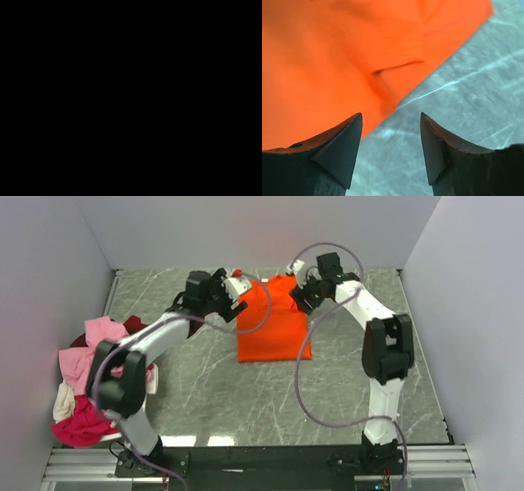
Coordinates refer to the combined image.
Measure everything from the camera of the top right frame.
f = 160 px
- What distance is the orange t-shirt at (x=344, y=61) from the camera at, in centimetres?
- Close to 20.7 centimetres.
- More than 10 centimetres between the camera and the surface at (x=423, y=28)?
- yes
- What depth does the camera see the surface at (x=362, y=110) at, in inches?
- 8.7 inches from the camera.
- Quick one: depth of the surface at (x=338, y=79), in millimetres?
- Somewhere near 209 millimetres.
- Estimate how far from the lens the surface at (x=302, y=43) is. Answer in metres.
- Close to 0.196 metres.
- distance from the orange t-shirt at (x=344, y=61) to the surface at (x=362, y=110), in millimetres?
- Estimated: 69 millimetres.
